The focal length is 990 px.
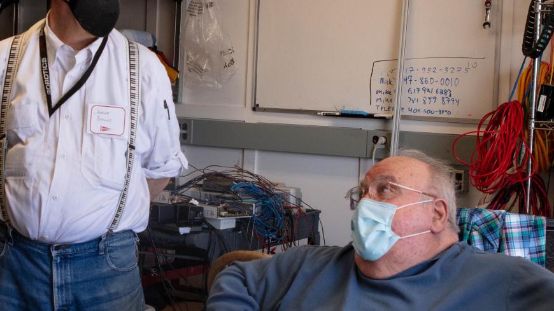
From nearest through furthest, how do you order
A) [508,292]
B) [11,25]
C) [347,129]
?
[508,292], [347,129], [11,25]

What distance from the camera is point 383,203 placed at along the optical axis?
218 cm

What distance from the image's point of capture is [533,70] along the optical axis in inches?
167

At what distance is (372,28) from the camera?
492 centimetres

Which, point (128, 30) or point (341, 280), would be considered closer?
point (341, 280)

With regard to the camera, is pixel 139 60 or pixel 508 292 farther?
pixel 139 60

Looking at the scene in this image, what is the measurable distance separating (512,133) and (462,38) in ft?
1.86

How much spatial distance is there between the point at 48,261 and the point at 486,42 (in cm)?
280

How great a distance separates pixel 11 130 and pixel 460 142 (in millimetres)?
2693

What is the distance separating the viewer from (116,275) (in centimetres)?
252

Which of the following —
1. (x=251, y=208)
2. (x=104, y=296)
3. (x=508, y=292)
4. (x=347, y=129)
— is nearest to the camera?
(x=508, y=292)

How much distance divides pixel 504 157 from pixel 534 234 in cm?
173

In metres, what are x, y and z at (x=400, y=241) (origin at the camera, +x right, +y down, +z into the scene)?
(0.27, 0.19, 2.15)

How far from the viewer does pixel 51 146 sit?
2432mm

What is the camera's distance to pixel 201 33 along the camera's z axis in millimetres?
5378

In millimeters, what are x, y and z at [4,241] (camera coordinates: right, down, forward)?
(-688, 219, 2480)

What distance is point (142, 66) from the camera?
8.52 feet

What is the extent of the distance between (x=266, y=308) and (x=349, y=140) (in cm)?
273

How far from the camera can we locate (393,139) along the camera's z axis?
4.84m

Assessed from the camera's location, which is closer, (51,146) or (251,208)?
(51,146)

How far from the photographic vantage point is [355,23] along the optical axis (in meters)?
4.97

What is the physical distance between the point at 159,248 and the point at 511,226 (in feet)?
5.19

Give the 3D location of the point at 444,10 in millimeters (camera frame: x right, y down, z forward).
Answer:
(792, -686, 4737)
